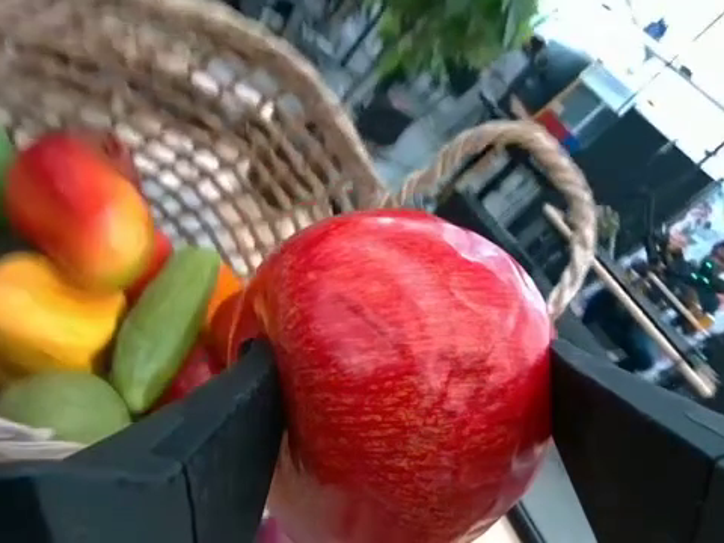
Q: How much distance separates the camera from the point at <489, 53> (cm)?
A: Approximately 53.5 cm.
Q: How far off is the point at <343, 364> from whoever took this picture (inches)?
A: Somewhere near 3.5 in.
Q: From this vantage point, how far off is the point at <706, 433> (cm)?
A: About 6.2 cm from the camera.
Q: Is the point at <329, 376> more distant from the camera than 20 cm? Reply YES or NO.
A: NO
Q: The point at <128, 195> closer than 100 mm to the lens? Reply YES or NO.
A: NO
